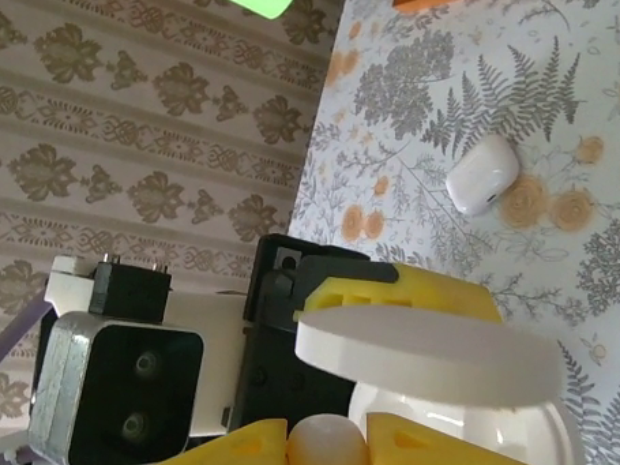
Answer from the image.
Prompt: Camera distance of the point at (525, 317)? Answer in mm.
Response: 357

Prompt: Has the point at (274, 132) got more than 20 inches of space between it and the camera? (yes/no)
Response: yes

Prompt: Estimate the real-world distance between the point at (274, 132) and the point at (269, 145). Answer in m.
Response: 0.019

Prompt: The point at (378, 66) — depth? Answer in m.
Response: 0.578

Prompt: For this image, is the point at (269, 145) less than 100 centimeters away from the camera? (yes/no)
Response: yes

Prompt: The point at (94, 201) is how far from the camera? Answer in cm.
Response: 66.3

